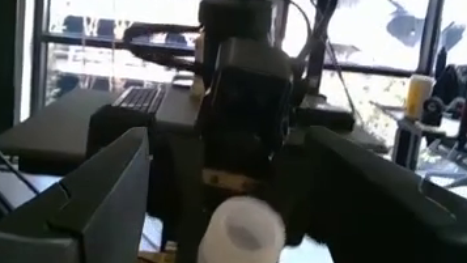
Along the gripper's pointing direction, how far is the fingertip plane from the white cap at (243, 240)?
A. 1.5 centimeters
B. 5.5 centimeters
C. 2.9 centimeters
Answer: B. 5.5 centimeters
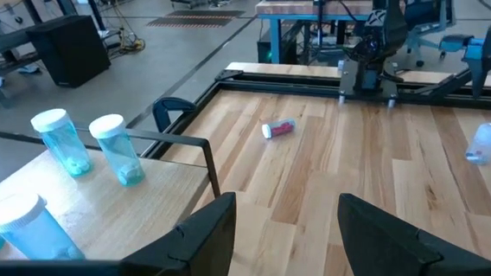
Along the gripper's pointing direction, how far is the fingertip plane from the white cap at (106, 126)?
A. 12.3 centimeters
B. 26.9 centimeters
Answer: A. 12.3 centimeters
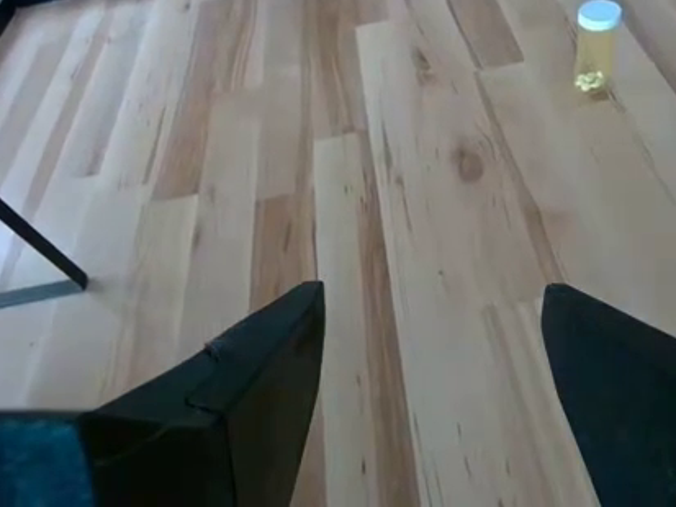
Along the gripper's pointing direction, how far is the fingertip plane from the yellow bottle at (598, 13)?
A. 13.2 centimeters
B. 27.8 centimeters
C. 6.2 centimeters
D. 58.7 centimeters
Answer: B. 27.8 centimeters
